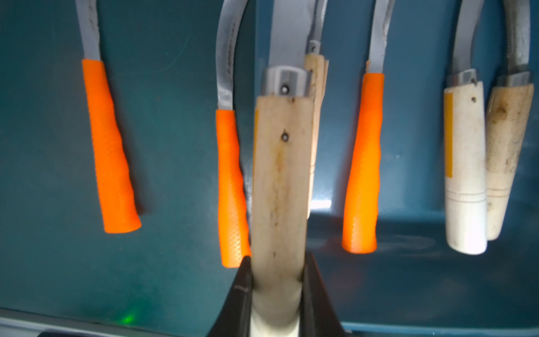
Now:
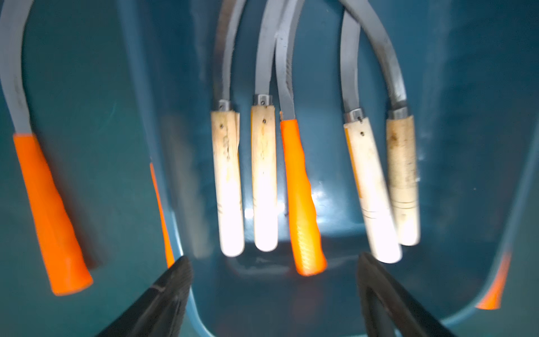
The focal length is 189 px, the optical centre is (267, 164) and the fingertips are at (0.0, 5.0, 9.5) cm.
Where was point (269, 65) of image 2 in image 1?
[368, 4]
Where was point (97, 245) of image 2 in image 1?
[148, 190]
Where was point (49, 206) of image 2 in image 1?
[109, 139]
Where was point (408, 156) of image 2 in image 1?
[516, 133]
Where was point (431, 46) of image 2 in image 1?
out of view
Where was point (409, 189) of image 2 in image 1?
[506, 174]
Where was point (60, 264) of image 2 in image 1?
[114, 203]
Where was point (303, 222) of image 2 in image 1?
[366, 195]
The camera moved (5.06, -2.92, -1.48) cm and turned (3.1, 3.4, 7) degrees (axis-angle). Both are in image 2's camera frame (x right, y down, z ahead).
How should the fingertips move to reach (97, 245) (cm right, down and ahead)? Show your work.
Match in image 1: (148, 190)
Lens distortion: small
Without the rotation = (148, 190) rotated by (-3.1, -3.4, -7) degrees = (135, 218)
Shift in x = 135 - 97 = 38 px
Pixels from centre = 135 - 267 = -132 px
Depth = (focal length × move right - pixels from centre × move ahead) / shift = (189 × 5.06 - (-132) × (-1.48)) / 38 = (956.34 - 195.36) / 38 = 760.98 / 38 = 20.0 cm
Right of the camera ≈ -18.1 cm
Down from the camera ≈ 8.1 cm
Offset = (right, down, depth) - fingertips = (-18.1, 8.1, 20.0) - (0.0, 5.0, 9.5) = (-18.1, 3.1, 10.5) cm
If I closed now, would that point be between the fingertips? no
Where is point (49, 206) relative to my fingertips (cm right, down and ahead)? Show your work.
Match in image 1: (109, 139)
Lens distortion: small
Without the rotation = (109, 139) rotated by (-3.1, -3.4, -7) degrees = (88, 169)
Shift in x = 88 - 49 = 39 px
Pixels from centre = 88 - 267 = -179 px
Depth = (focal length × move right - pixels from centre × move ahead) / shift = (189 × 5.06 - (-179) × (-1.48)) / 39 = (956.34 - 264.92) / 39 = 691.42 / 39 = 17.7 cm
Right of the camera ≈ -20.5 cm
Down from the camera ≈ 3.7 cm
Offset = (right, down, depth) - fingertips = (-20.5, 3.7, 17.7) - (0.0, 5.0, 9.5) = (-20.5, -1.3, 8.2) cm
If I closed now, would that point be between the fingertips? no
